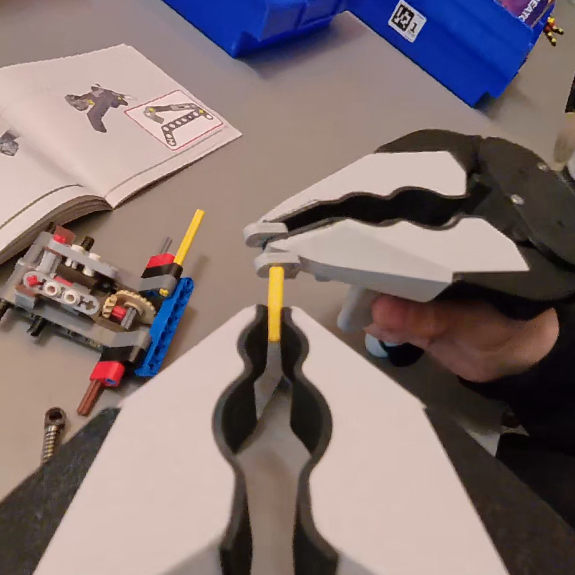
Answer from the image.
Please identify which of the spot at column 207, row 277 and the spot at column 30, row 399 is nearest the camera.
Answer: the spot at column 30, row 399
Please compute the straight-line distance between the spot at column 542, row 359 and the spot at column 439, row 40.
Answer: 21.3 inches
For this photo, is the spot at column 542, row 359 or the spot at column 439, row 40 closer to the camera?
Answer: the spot at column 542, row 359
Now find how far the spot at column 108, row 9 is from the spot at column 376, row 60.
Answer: 11.1 inches
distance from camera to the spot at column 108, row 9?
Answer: 16.3 inches
